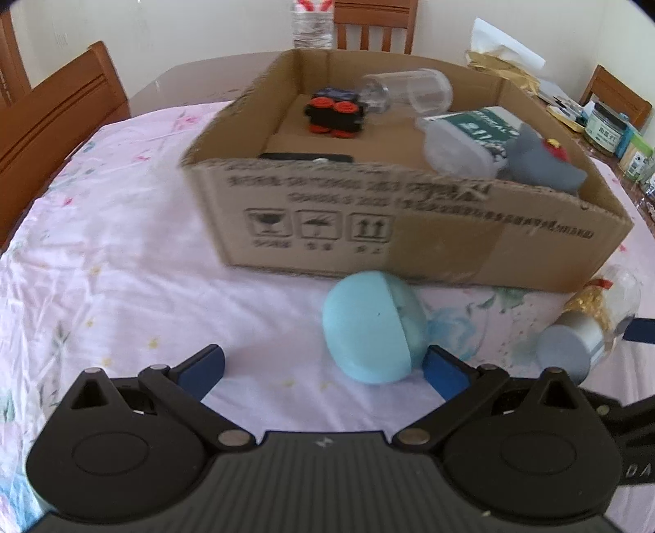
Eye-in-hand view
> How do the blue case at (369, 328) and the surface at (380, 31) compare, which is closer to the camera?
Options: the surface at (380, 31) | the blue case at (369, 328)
the blue case at (369, 328)
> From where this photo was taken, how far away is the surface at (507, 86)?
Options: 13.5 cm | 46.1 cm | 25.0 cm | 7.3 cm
25.0 cm
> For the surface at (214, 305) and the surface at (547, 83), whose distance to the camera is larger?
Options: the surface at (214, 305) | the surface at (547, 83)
the surface at (547, 83)
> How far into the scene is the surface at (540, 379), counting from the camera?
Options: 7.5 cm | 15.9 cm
7.5 cm
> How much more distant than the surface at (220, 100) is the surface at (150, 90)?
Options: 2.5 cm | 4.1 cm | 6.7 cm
6.7 cm
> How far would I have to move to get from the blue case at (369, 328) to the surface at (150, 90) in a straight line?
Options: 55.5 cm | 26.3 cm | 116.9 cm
55.5 cm
